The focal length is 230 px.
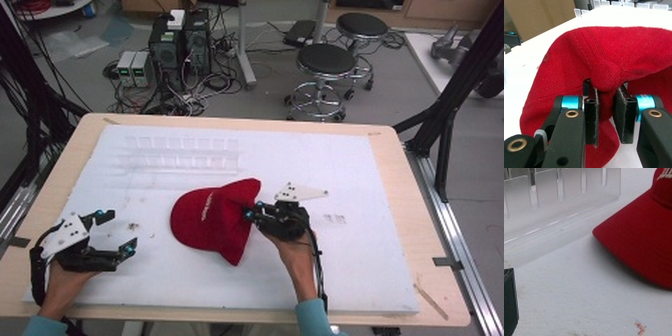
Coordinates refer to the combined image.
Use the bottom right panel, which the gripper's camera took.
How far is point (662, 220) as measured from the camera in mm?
227

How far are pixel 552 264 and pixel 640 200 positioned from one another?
0.399 ft

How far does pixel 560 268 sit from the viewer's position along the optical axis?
226 mm

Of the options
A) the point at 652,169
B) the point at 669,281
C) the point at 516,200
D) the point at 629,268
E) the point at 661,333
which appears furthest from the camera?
the point at 652,169

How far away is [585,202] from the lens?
1.096 feet

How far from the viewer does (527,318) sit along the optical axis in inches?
6.83

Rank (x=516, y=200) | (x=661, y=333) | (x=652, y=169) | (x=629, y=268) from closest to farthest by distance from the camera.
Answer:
(x=661, y=333) → (x=629, y=268) → (x=516, y=200) → (x=652, y=169)

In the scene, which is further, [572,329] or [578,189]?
[578,189]

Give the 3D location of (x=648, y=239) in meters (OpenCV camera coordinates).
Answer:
(0.056, -0.011, 0.215)

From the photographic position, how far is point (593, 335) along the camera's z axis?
0.514ft

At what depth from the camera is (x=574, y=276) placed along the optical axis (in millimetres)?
214

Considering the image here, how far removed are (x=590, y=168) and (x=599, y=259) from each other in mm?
145

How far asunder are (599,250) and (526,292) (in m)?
0.092

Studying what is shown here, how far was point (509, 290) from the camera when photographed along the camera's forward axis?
0.287ft

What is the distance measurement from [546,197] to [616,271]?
13.6 cm

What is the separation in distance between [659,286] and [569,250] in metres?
0.106

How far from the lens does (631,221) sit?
238 mm

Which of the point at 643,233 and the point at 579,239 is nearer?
the point at 643,233

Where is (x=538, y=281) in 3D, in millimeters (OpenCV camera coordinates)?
(-45, 27, 212)

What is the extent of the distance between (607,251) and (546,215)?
0.331 feet

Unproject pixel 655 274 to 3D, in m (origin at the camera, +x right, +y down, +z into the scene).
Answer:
(0.056, 0.019, 0.191)

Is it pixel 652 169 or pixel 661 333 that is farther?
pixel 652 169

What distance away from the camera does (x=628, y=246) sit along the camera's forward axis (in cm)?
21.5
